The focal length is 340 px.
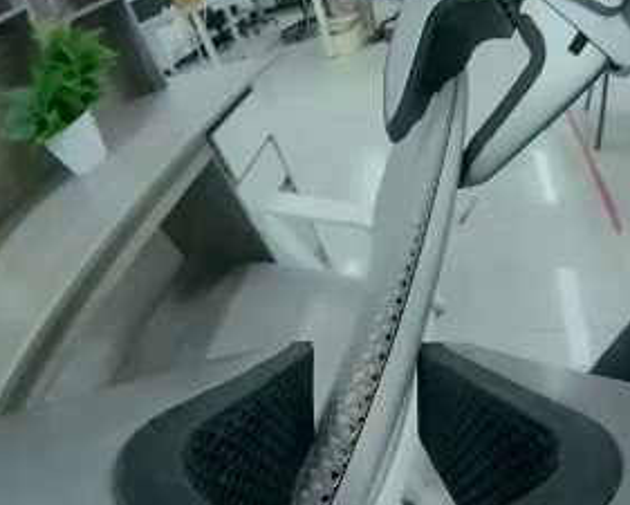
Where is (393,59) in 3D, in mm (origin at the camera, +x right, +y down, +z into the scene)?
(41, -103, 159)

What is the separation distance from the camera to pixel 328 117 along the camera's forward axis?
6.217 feet

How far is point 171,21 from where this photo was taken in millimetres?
2735

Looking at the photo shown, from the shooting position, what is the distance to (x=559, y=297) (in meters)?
0.854

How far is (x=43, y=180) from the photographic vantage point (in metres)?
0.676

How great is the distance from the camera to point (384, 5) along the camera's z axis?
265.2 cm

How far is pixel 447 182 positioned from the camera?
0.124 m

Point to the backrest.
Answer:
(406, 216)

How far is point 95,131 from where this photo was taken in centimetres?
59.7

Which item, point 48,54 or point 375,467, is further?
point 48,54

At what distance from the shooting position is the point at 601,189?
98.3cm

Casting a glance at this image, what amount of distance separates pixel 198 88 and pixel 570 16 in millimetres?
812

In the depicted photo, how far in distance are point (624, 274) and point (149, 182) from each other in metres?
1.240

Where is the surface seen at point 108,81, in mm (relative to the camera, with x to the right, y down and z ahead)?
(-579, -438, 785)

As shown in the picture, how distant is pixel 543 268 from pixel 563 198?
326 millimetres

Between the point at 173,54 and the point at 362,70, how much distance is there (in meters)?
2.772

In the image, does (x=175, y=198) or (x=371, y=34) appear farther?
(x=371, y=34)

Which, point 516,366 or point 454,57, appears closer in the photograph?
point 516,366
